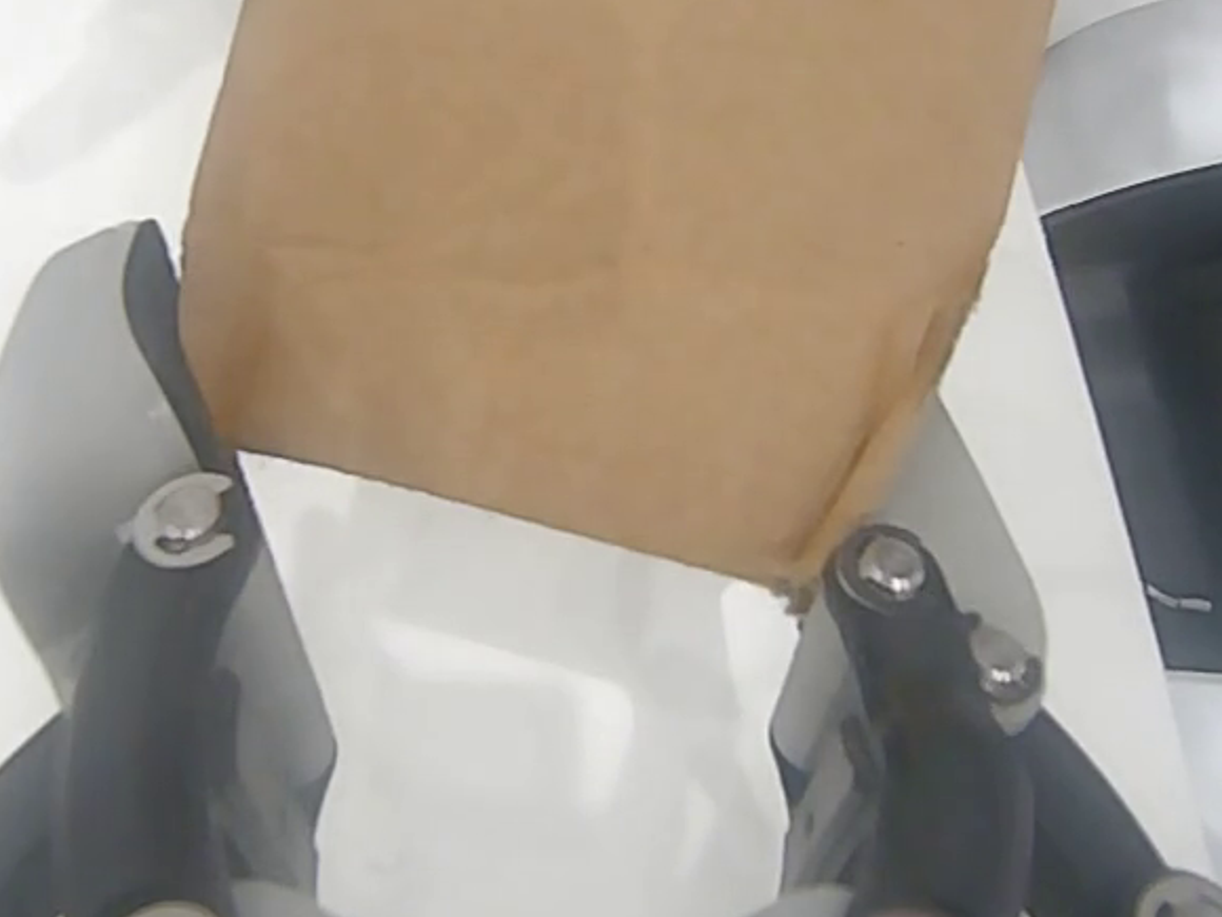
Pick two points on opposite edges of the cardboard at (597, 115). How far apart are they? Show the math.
True size ≈ 7.7 cm
Edge pixels: (240, 21), (1002, 223)
Apparent size = sqrt((1002 - 240)^2 + (223 - 21)^2) = 788 px
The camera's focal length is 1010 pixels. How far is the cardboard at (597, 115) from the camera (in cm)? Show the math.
Distance = focal length * true size / apparent size = 1010 * 7.7 / 788 = 9.9 cm
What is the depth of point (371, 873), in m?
0.201
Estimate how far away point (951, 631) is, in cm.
8.7
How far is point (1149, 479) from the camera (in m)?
0.653
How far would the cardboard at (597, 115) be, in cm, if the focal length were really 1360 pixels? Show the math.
Distance = focal length * true size / apparent size = 1360 * 7.7 / 788 = 13.3 cm
